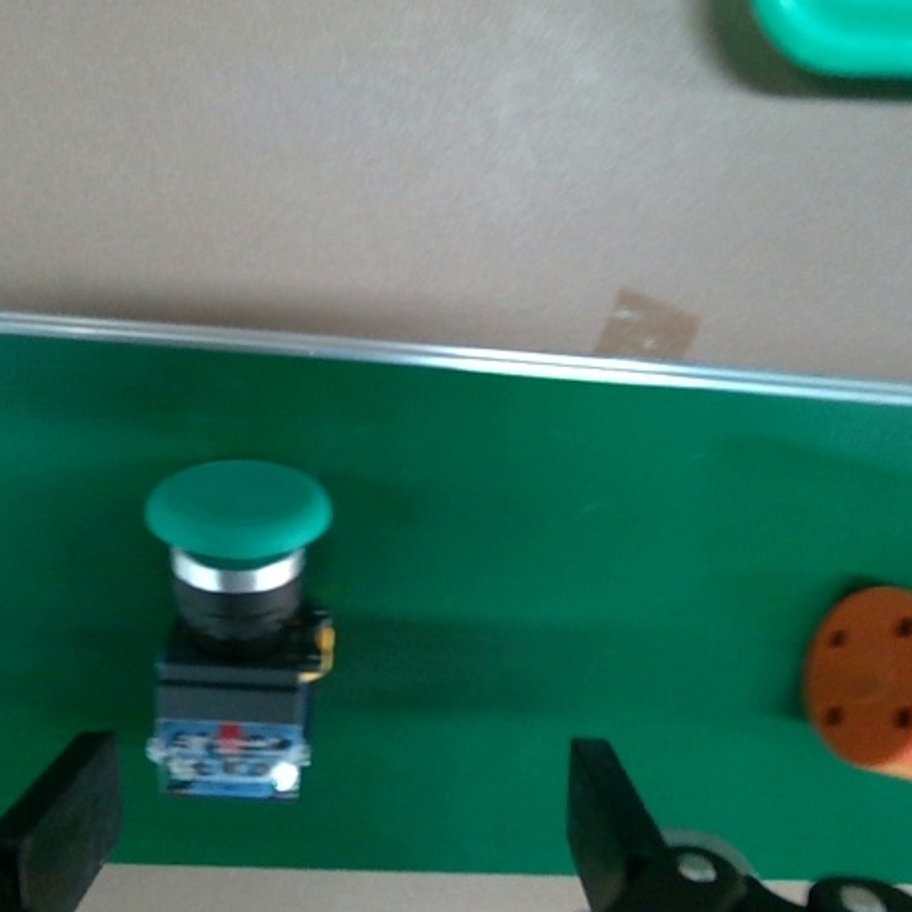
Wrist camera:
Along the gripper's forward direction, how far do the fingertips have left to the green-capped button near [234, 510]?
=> 1.2cm.
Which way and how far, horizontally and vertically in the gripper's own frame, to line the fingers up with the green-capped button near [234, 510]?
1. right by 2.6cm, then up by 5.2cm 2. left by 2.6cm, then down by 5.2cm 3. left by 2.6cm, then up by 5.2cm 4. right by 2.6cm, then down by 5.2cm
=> 3
